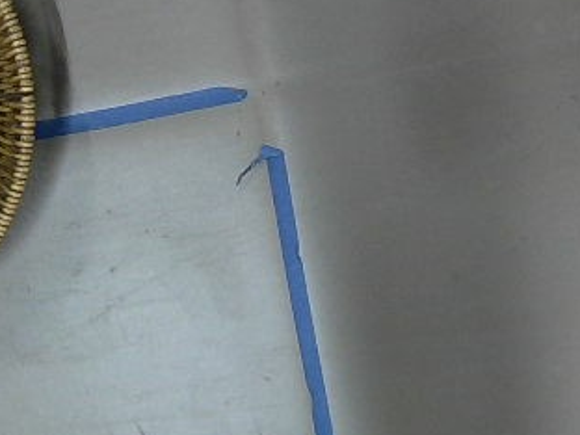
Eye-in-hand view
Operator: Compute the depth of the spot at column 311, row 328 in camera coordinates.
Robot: About 18.9 inches.
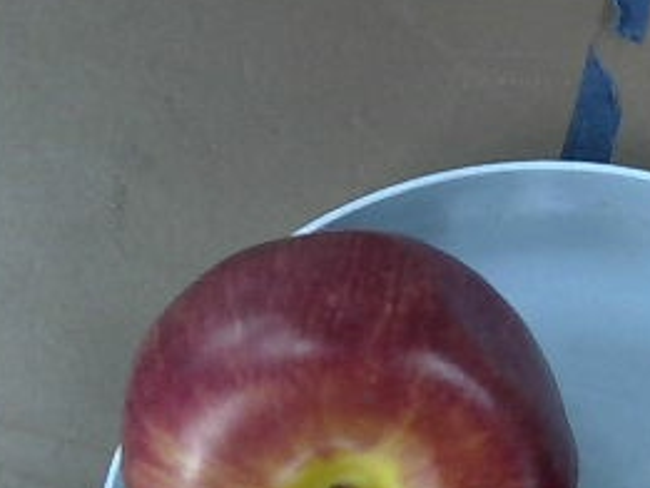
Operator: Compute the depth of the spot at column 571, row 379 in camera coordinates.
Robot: About 9.3 inches.
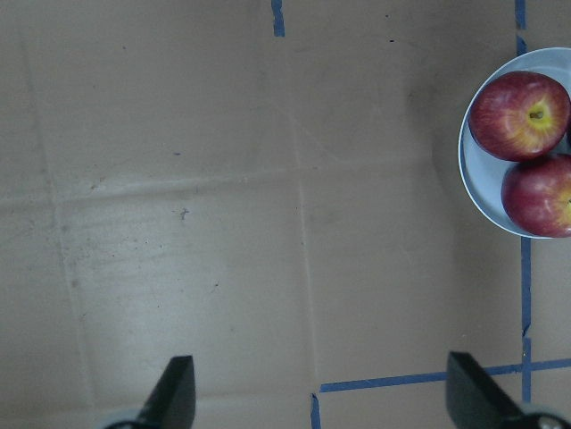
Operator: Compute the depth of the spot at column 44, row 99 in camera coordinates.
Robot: About 16.1 inches.
